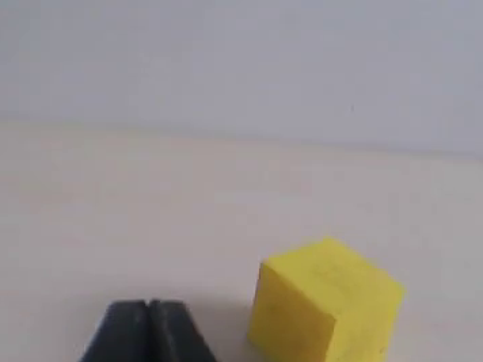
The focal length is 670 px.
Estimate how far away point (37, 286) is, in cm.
46.2
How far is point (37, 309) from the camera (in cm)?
44.1
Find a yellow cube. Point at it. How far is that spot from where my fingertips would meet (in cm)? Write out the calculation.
Where the fingertips would meet: pixel (156, 350), depth ≈ 12.0 cm
Yellow cube: pixel (324, 313), depth ≈ 36.7 cm
Forward = object depth − fingertip depth = 36.7 − 12.0 = 24.7 cm
Right of the fingertips ≈ 9.6 cm
Down from the fingertips ≈ 4.5 cm
Straight-line distance = √(forward² + right² + down²) = √(24.7² + 9.6² + 4.5²) = 26.9 cm
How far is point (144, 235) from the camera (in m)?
0.530
